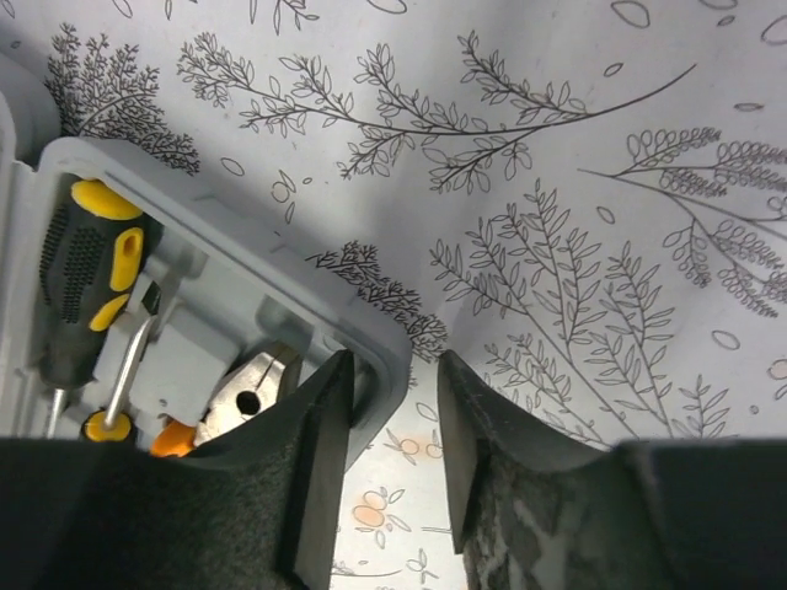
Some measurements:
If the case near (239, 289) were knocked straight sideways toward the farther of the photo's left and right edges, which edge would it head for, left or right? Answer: right
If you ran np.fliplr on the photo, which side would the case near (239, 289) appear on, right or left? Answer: right
